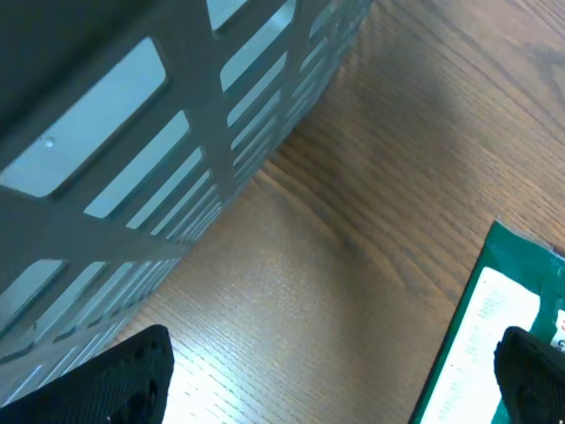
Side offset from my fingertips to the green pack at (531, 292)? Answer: In the left-right direction, the green pack at (531, 292) is displaced from the claw by 6.3 in right.
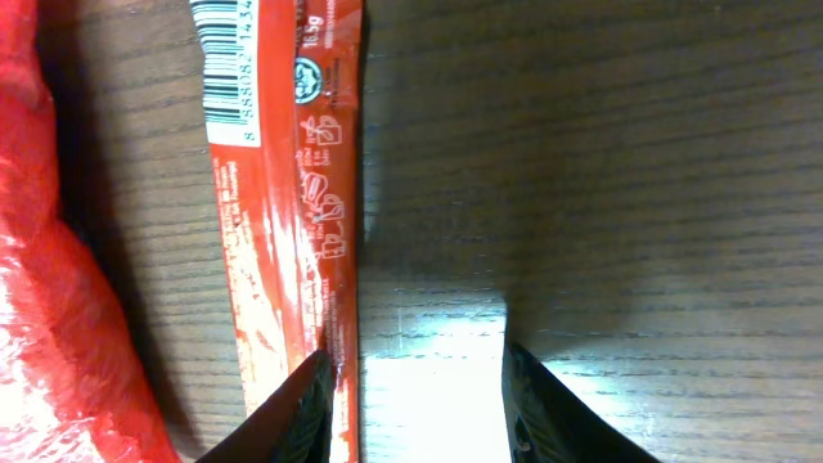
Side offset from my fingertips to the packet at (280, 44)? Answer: In the left-right direction, the packet at (280, 44) is displaced from the claw by 0.9 in left.
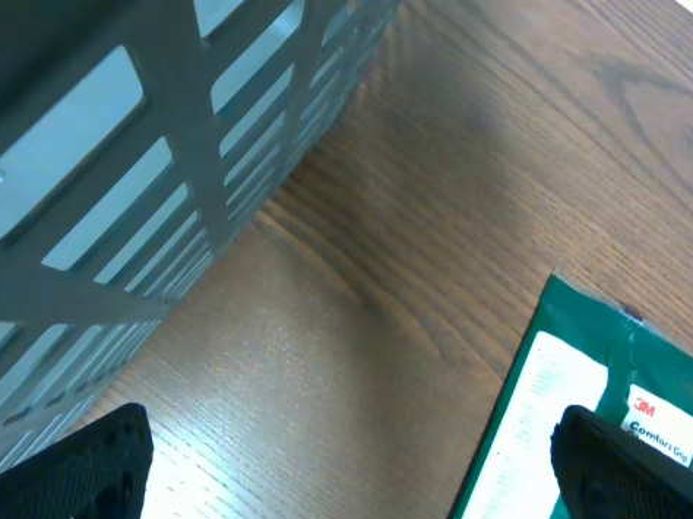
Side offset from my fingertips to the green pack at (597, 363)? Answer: In the left-right direction, the green pack at (597, 363) is displaced from the claw by 6.3 in right.
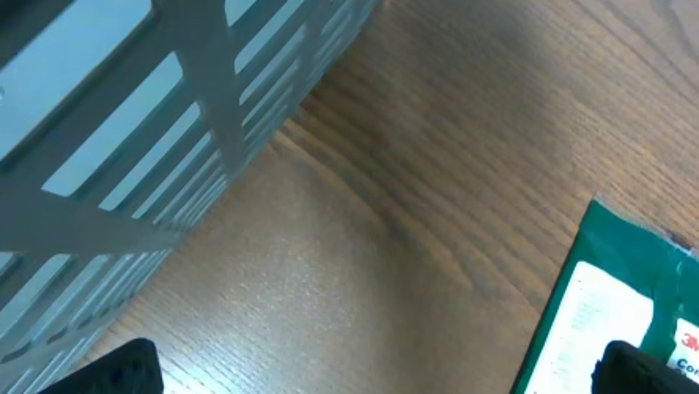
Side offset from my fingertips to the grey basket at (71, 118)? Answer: In the left-right direction, the grey basket at (71, 118) is displaced from the claw by 1.3 in left.
